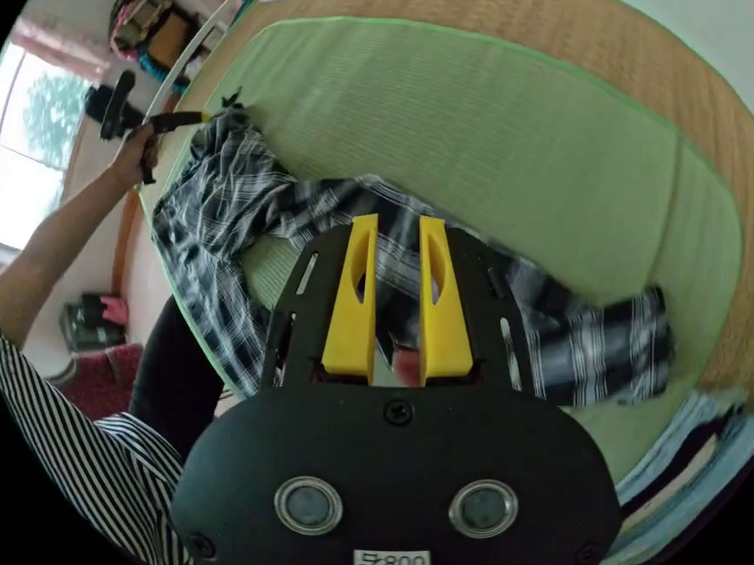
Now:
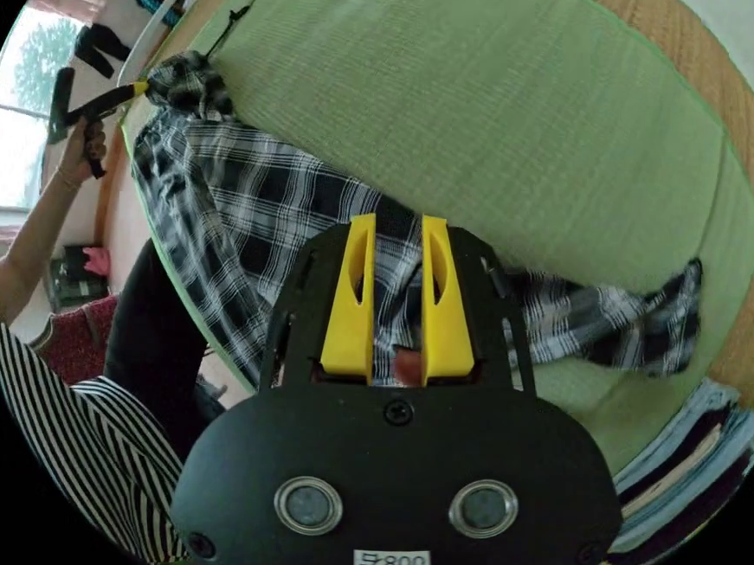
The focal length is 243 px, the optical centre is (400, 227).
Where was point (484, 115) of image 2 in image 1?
[420, 181]
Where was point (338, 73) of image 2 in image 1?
[308, 158]
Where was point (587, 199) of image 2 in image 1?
[521, 240]
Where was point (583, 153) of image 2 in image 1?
[513, 198]
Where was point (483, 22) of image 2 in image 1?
[418, 92]
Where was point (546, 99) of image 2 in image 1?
[475, 154]
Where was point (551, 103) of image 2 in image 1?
[480, 157]
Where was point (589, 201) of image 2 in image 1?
[524, 241]
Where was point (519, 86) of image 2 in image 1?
[450, 149]
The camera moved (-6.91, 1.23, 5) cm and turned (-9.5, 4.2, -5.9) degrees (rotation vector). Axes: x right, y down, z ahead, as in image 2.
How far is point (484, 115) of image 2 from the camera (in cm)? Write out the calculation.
Match in image 1: (420, 181)
Lens distortion: too large to triangulate
Estimated depth ≈ 20.9 cm
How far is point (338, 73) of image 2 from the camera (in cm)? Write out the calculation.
Match in image 1: (308, 158)
Lens distortion: too large to triangulate
Estimated depth ≈ 24.1 cm
